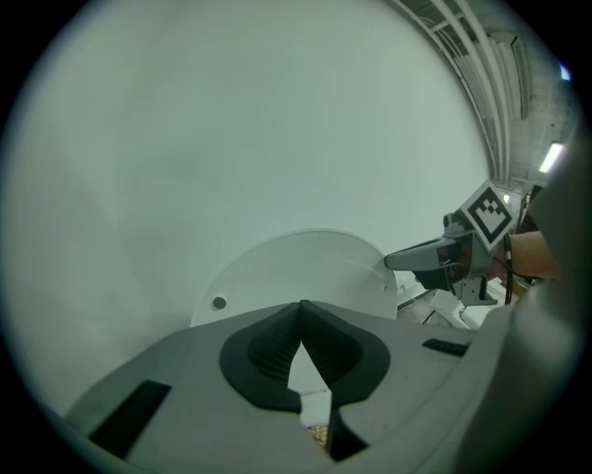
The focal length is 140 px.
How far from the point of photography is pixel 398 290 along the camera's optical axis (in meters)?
0.817

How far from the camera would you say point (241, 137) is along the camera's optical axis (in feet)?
1.099

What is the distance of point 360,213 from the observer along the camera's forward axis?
0.524 meters

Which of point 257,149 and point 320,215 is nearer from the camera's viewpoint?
point 257,149

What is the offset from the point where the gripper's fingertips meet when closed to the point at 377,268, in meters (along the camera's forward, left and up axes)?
(0.104, -0.131, -0.001)

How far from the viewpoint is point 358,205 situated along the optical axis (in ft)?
1.674

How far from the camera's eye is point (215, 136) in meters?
0.311

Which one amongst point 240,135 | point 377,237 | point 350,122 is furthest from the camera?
point 377,237

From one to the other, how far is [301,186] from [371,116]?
16.49 inches

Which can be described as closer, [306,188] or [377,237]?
[306,188]

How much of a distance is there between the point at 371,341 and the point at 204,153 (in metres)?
0.489

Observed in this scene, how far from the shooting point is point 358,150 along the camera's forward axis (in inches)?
17.31

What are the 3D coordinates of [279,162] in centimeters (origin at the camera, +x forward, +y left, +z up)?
(38.9, 5.0, 22.2)

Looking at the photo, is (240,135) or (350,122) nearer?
(240,135)

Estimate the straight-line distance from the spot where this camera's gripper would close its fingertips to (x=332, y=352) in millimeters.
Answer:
46

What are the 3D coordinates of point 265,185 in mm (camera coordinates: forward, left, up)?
(399, 94, 152)

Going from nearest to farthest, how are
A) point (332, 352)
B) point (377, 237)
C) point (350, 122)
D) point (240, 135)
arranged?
point (332, 352)
point (240, 135)
point (350, 122)
point (377, 237)

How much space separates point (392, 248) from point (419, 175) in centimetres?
42.4

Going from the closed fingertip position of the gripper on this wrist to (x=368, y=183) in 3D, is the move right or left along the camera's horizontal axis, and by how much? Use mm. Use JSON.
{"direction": "right", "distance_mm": 276}

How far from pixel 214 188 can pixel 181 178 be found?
0.105 metres

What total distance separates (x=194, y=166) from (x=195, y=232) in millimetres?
200

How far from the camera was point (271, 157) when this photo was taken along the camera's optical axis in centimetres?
37.8

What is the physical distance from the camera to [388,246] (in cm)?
64.0

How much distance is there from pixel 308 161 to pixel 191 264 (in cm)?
51.6

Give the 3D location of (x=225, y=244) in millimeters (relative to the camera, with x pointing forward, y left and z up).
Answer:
(419, 228, -28)

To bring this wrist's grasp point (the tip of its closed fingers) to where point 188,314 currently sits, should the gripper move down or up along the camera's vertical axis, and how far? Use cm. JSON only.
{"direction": "down", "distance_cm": 27.3}

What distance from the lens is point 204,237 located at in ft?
1.288
